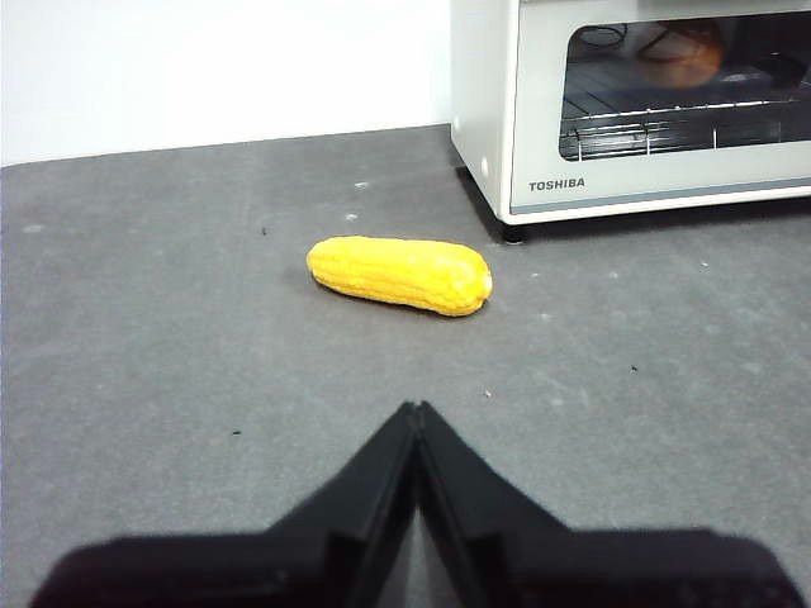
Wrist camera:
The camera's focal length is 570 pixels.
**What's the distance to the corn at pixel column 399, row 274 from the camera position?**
Approx. 36.4 cm

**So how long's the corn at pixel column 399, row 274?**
Approx. 13.2 cm

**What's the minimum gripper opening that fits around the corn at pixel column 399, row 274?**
Approx. 4.2 cm

